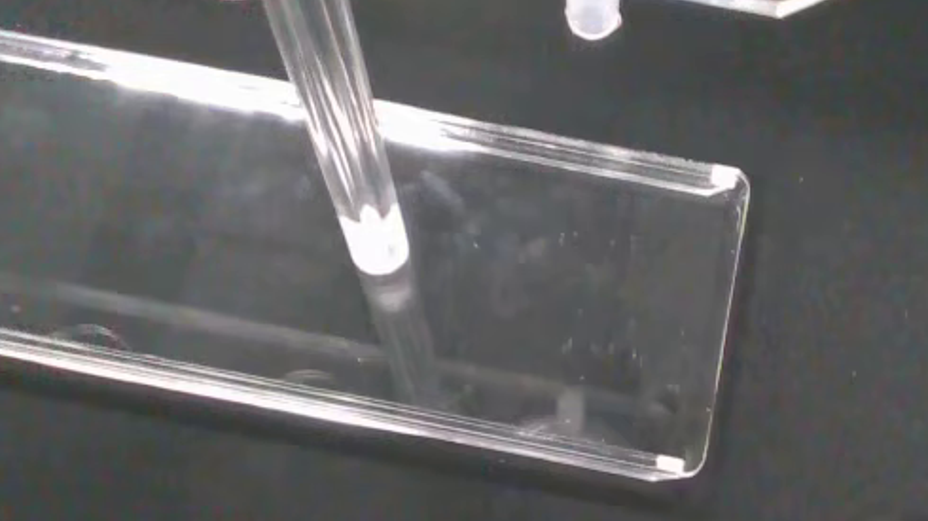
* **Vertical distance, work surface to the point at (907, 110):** 0.0 cm
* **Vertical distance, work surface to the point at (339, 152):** 6.0 cm
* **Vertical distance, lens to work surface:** 29.6 cm
